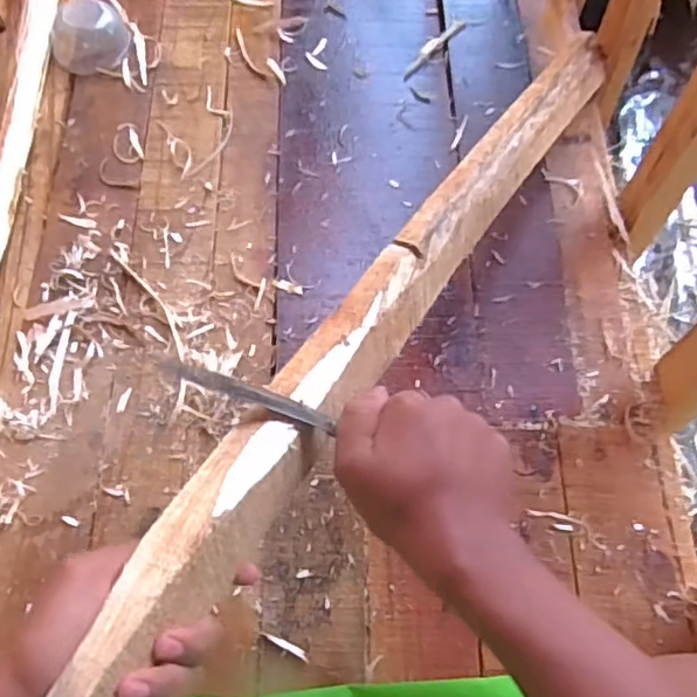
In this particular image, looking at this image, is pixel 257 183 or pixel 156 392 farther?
pixel 257 183

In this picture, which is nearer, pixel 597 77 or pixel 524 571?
pixel 524 571

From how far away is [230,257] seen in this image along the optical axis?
69.3 centimetres

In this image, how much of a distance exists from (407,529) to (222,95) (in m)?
0.61

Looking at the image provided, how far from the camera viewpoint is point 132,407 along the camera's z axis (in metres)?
0.61

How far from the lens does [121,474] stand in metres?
0.58

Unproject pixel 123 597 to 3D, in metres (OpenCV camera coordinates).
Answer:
(-0.105, 0.116, 0.300)

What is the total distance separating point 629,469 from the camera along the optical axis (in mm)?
611

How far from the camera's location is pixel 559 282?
2.284ft

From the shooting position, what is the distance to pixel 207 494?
34.5cm

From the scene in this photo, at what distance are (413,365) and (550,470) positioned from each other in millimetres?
153

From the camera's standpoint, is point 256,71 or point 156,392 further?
point 256,71

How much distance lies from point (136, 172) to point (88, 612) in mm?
559

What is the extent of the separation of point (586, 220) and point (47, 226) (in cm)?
55.4

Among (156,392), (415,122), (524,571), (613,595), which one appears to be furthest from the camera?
(415,122)

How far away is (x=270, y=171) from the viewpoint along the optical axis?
2.458ft

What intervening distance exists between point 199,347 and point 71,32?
460 mm

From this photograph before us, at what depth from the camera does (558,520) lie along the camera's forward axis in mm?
578

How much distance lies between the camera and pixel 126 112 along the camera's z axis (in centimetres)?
78.5

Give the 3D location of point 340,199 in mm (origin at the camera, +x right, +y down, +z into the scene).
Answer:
(-10, -152, 725)

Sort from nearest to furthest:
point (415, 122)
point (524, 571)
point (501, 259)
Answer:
1. point (524, 571)
2. point (501, 259)
3. point (415, 122)

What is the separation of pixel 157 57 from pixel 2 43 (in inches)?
7.66

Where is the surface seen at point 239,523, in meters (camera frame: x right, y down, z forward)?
(-0.059, 0.094, 0.351)
